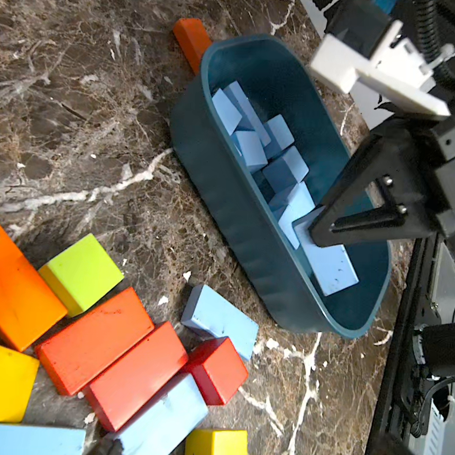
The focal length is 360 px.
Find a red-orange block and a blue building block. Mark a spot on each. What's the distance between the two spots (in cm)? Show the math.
Red-orange block: at (94, 341), depth ≈ 19.7 cm
Blue building block: at (168, 418), depth ≈ 21.4 cm
Gap across the image ≈ 6.0 cm
Depth gap = 21.4 - 19.7 = 1.7 cm
Distance = sqrt(gap across the image^2 + depth gap^2) = sqrt(6.0^2 + 1.7^2) = 6.2 cm
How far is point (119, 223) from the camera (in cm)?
24.3
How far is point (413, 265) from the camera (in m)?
0.578
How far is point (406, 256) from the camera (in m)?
0.564
